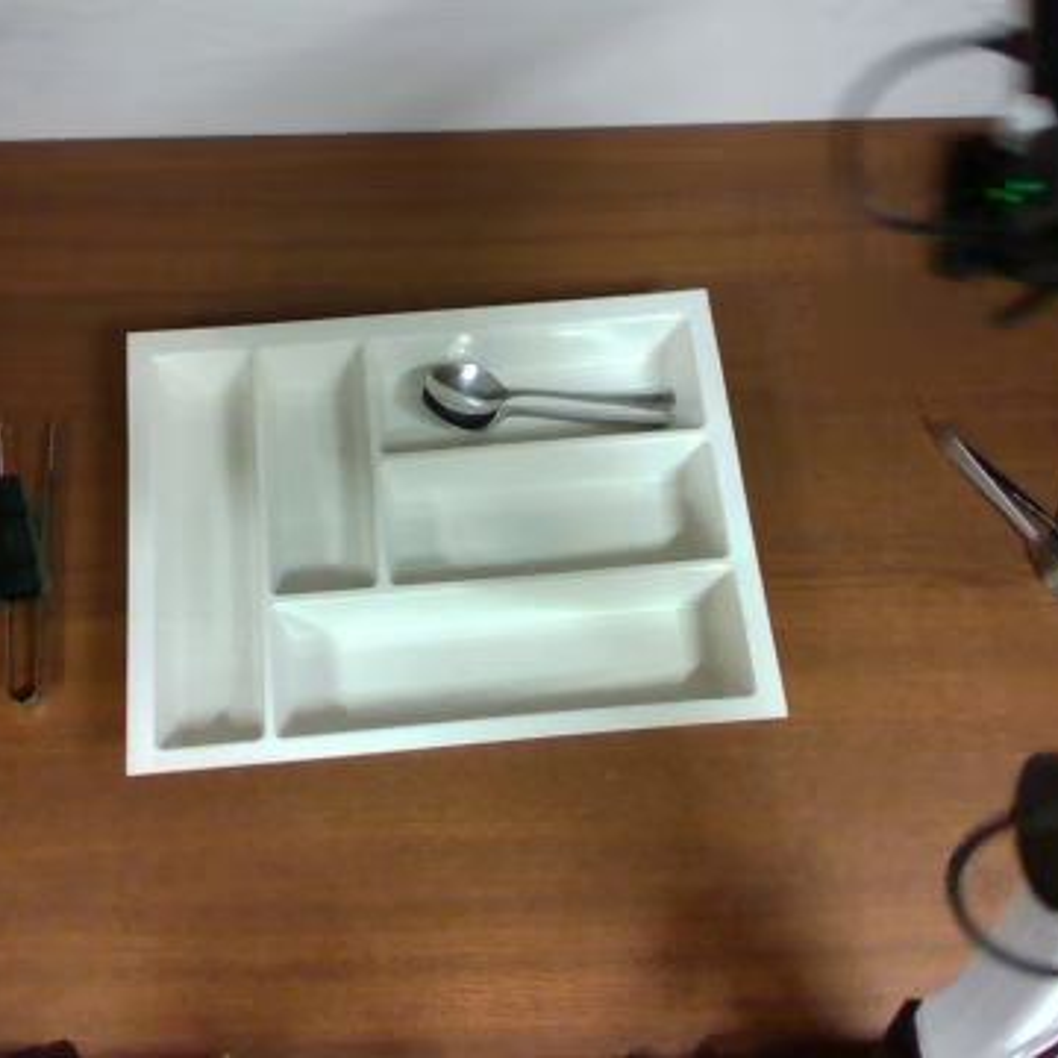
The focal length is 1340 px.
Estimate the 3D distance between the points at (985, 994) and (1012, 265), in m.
0.341
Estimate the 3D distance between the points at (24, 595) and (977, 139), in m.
0.535
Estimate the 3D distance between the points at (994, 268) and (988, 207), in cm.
2.9
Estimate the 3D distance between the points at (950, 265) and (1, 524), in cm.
50.1
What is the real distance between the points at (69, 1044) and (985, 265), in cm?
61.2
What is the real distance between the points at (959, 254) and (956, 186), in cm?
3.2
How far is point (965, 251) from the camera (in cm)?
64.4
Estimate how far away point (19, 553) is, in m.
0.720
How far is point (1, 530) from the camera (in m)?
0.718
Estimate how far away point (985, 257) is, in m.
0.642
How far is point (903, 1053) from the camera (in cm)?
70.4
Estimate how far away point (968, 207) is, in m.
0.642
